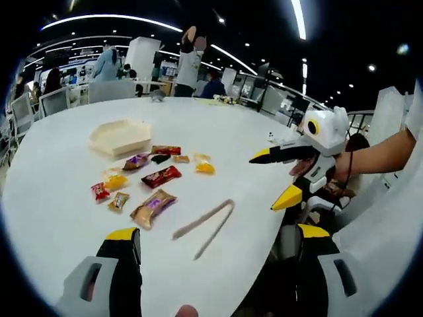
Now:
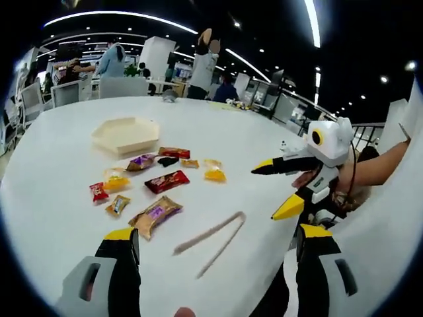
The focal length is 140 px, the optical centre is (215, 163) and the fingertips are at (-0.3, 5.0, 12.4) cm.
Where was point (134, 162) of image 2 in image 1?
[130, 161]
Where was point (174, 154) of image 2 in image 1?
[165, 151]
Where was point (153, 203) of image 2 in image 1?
[150, 196]
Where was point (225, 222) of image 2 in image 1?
[216, 209]
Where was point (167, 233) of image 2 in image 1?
[165, 221]
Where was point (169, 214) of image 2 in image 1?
[165, 204]
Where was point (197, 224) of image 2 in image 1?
[191, 212]
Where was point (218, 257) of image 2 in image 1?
[212, 240]
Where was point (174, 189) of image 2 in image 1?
[168, 183]
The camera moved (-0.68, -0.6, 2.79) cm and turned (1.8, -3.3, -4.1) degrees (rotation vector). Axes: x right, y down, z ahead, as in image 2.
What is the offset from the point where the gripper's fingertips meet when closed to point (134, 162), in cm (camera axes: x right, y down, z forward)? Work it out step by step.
In image 1: (130, 161)
Lens distortion: too large to triangulate
Depth by eye ≈ 24.9 cm
Right of the camera ≈ -16.2 cm
Down from the camera ≈ -0.2 cm
Offset = (right, down, depth) − fingertips = (-16.2, -0.2, 24.9) − (-0.3, 5.0, 12.4) = (-15.9, -5.2, 12.5) cm
Between the fingers? no
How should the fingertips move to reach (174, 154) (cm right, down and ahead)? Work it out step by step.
In image 1: (165, 151)
Lens distortion: small
Corrected for the turn = (165, 151) rotated by (-1.8, 3.3, 4.1) degrees = (175, 152)
Disparity in y = 152 − 154 = -2 px, too small to triangulate
Depth by eye ≈ 34.7 cm
Right of the camera ≈ -10.5 cm
Down from the camera ≈ -2.3 cm
Offset = (right, down, depth) − fingertips = (-10.5, -2.3, 34.7) − (-0.3, 5.0, 12.4) = (-10.2, -7.3, 22.3) cm
Between the fingers? no
